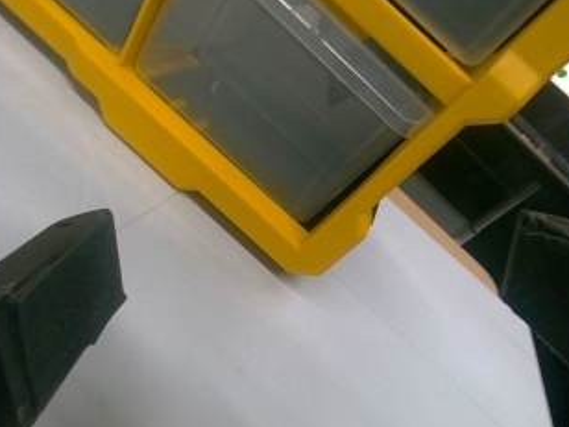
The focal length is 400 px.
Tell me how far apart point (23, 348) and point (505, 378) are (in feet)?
0.990

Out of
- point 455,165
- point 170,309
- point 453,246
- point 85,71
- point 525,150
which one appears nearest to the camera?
point 170,309

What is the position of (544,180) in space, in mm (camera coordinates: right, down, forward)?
(686, -88, 1065)

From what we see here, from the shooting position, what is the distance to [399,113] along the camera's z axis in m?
0.144

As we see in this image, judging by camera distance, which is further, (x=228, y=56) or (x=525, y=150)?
(x=525, y=150)

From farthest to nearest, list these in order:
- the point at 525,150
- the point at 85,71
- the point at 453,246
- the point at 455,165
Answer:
the point at 455,165, the point at 525,150, the point at 453,246, the point at 85,71

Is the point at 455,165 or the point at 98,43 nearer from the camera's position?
the point at 98,43

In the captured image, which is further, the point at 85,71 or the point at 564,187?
the point at 564,187

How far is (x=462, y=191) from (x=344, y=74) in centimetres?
142.1

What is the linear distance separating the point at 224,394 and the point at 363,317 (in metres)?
0.101

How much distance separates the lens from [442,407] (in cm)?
21.2

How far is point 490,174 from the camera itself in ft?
4.503

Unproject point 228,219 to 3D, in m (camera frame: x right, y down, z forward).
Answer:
(-0.029, 0.003, 0.203)

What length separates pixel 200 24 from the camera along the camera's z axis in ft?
0.550

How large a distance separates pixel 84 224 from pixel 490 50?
135 millimetres

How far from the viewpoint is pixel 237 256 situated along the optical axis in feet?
0.628

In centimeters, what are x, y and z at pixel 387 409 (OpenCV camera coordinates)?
(4.8, 9.2, 18.7)

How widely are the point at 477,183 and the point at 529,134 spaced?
0.324 metres

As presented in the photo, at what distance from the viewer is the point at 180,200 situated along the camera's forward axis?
7.55 inches

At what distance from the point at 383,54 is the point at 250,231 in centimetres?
9.4

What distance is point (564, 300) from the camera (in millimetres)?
75

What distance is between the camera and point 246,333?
16.6 centimetres

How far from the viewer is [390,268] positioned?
10.83 inches
